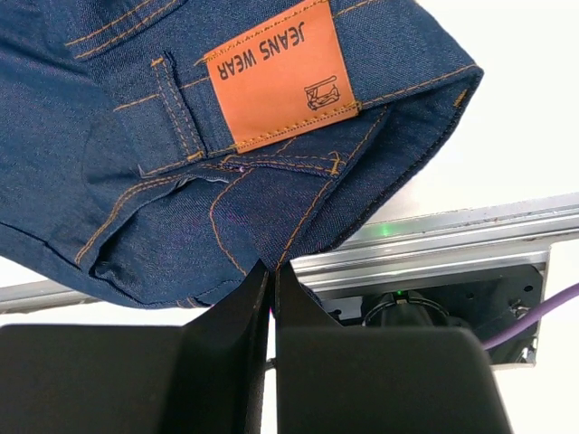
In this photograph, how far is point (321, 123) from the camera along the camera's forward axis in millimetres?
184

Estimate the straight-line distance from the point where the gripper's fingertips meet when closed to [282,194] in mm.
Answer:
29

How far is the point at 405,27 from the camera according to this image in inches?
6.27

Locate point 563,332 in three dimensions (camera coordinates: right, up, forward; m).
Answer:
(0.219, -0.088, 0.281)

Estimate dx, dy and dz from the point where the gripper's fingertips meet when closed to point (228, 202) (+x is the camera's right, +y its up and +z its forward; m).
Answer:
(-0.022, 0.025, 0.013)

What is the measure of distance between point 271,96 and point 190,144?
2.14 inches

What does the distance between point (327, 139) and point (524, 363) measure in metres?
0.278

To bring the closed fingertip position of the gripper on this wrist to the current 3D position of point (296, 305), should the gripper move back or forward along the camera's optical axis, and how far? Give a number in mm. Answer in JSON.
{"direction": "back", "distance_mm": 59}

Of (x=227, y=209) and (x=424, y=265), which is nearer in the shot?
(x=227, y=209)

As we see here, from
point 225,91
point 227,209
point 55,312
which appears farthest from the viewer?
point 55,312

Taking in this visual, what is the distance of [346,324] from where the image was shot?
29.2cm

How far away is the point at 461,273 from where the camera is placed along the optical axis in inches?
10.36

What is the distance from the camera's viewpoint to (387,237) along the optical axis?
255 mm

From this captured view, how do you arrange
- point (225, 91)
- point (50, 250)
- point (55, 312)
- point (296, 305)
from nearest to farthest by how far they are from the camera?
point (296, 305) → point (225, 91) → point (50, 250) → point (55, 312)

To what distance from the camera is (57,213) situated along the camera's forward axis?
246 mm

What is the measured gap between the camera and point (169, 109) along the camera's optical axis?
7.76 inches

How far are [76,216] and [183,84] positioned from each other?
0.406 feet

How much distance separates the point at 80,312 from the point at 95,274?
0.343 feet

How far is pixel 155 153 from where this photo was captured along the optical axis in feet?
0.680

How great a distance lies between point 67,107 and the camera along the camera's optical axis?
8.62 inches

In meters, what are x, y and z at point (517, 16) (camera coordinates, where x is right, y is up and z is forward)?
(0.114, 0.103, 0.176)

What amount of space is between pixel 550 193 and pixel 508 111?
6.7 centimetres

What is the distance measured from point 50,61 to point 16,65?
0.021 meters

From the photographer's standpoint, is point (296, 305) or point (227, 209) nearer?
point (296, 305)

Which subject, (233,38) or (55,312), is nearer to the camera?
(233,38)

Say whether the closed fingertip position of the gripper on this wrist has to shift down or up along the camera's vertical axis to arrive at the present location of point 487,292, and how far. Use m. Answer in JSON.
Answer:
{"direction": "down", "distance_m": 0.036}

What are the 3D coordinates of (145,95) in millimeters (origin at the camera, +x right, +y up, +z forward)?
(-81, 71, 198)
